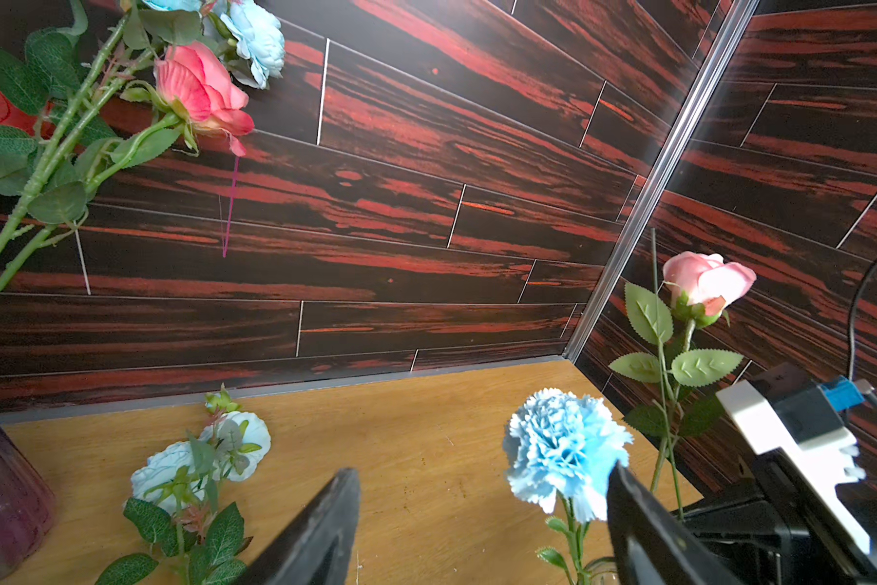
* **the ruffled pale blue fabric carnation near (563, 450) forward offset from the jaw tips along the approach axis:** 4.9 centimeters
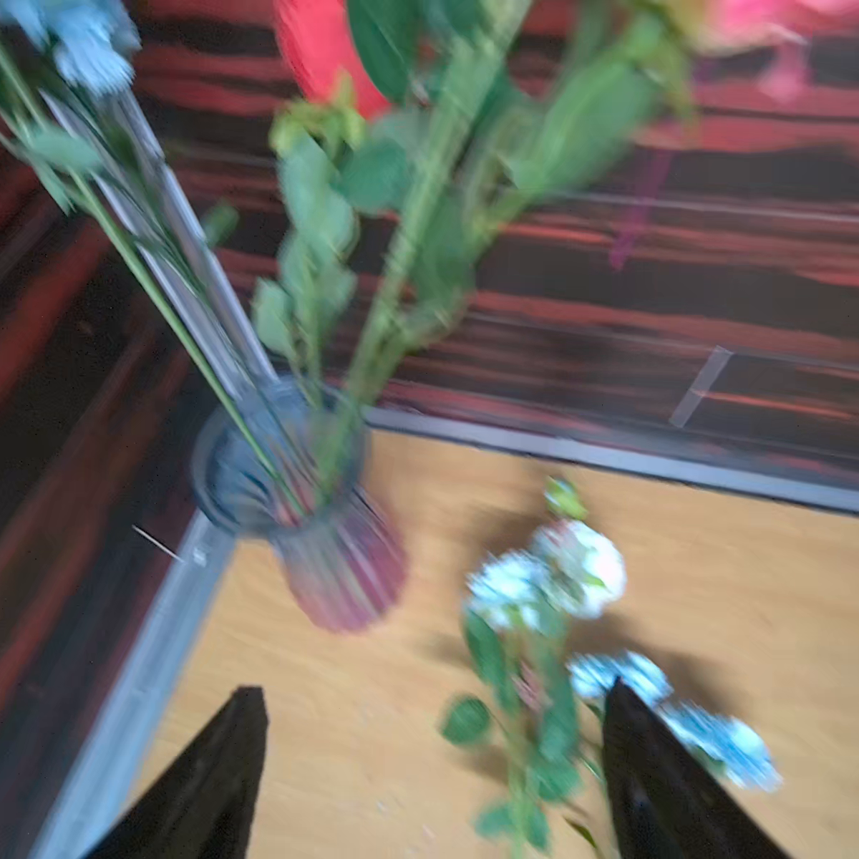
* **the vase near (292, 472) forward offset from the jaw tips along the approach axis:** 18.9 centimeters
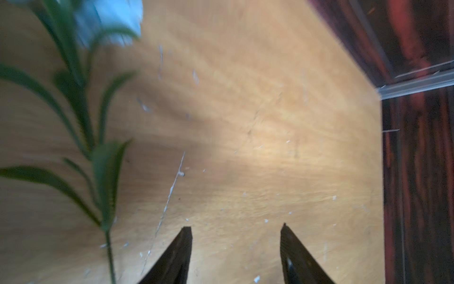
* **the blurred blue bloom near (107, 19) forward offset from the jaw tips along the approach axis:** 6.5 centimeters
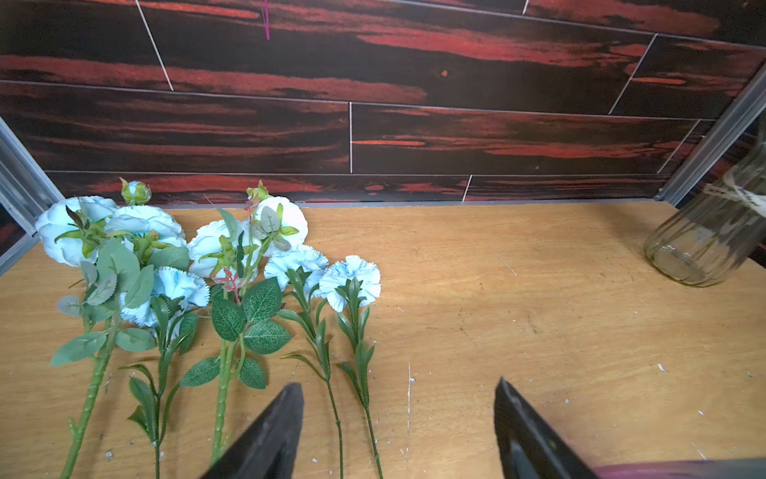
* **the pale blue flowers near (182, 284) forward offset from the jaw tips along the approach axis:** 15.4 centimeters
